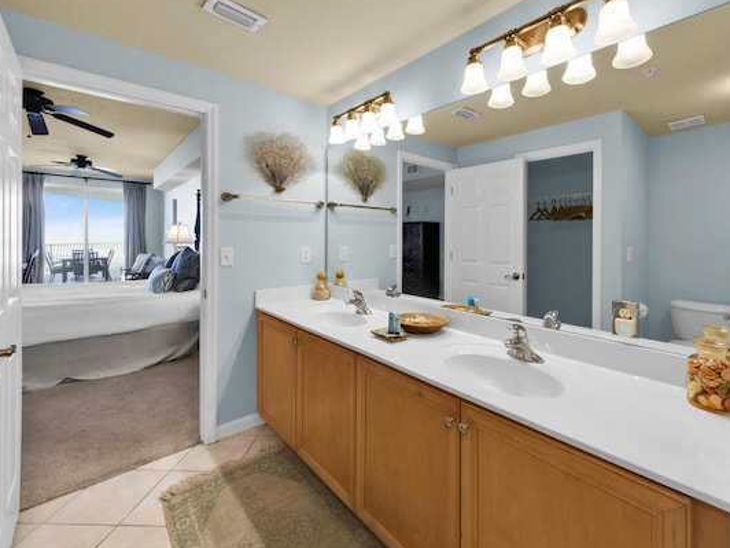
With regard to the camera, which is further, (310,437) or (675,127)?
(310,437)

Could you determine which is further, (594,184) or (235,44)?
(235,44)

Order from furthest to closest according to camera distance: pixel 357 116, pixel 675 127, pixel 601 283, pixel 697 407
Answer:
pixel 357 116, pixel 601 283, pixel 675 127, pixel 697 407

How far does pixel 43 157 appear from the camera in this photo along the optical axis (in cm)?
536

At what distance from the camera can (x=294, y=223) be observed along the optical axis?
257cm

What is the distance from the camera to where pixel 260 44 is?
6.27 feet

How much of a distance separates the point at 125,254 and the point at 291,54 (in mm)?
6897

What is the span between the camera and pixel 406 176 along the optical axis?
2047 mm

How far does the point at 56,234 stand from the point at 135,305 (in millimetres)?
4846

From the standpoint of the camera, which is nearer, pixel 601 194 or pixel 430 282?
pixel 601 194

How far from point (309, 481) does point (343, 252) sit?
143 cm

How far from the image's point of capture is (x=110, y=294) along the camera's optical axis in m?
3.85

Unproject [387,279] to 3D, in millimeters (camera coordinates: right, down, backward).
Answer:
(152, 35, -2290)

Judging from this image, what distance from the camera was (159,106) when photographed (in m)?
2.10

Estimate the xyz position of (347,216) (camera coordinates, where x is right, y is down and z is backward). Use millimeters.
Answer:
(-112, -411, -2592)

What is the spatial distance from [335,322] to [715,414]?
175cm

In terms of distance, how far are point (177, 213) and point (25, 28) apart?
534cm

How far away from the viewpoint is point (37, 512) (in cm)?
174

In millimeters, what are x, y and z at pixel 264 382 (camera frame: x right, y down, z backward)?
(-629, 687, -2335)

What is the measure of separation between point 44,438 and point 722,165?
3.54 meters

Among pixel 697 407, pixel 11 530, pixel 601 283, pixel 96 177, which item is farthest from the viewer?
pixel 96 177

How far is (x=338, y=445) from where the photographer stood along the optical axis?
1.58 metres

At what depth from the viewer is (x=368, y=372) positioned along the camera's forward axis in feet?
4.57
